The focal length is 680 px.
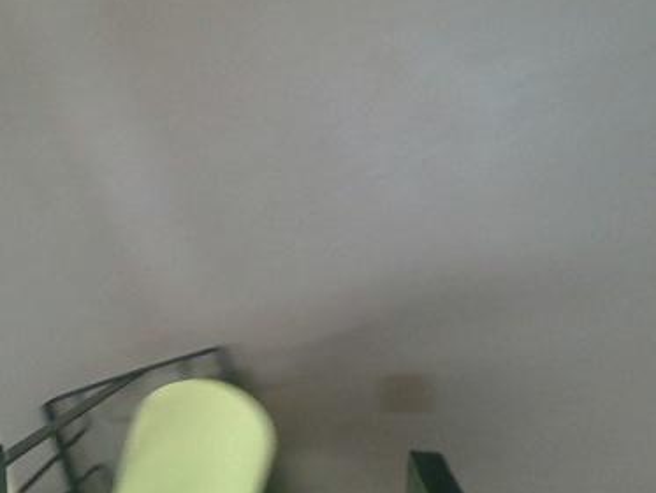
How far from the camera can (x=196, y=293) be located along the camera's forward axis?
0.441m

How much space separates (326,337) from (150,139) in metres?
0.172

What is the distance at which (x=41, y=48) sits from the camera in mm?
442

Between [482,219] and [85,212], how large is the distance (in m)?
0.257

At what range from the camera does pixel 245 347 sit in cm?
44.0

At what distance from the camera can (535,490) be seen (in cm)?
42.8

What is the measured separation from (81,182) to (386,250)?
8.16 inches

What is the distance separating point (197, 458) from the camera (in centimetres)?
29.0

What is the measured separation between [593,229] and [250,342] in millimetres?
219

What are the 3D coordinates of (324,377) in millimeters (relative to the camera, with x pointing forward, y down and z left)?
(436, 83, 3)

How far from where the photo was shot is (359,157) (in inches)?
16.80

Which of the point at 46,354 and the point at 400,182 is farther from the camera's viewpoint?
the point at 46,354

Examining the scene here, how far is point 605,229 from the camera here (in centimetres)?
41.5

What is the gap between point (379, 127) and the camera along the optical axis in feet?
1.392

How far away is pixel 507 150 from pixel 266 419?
225 millimetres

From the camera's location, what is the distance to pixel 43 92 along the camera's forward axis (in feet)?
1.456

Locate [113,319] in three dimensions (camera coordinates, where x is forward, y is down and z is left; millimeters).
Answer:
(448, 49, 144)

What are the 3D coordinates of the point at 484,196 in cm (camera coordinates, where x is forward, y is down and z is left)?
(42.1, -3.1, -9.3)

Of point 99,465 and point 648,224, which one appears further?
point 99,465

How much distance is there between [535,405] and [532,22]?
0.751 feet
